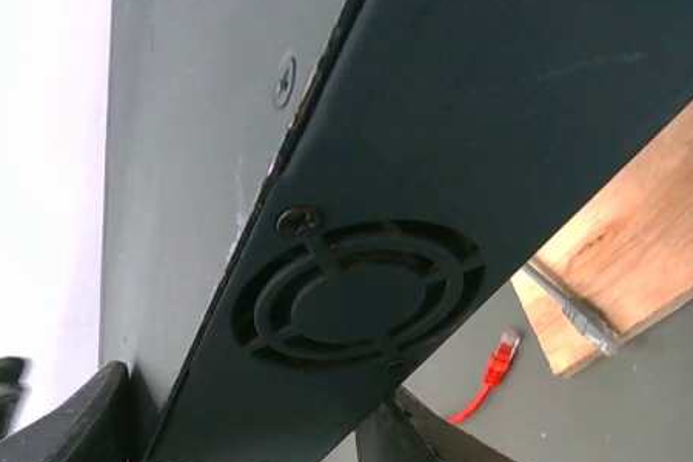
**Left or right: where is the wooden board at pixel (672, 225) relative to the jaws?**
right

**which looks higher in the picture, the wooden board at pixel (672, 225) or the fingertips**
the wooden board at pixel (672, 225)

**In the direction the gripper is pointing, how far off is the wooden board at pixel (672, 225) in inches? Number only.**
6.3

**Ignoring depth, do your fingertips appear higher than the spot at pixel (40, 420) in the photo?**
yes

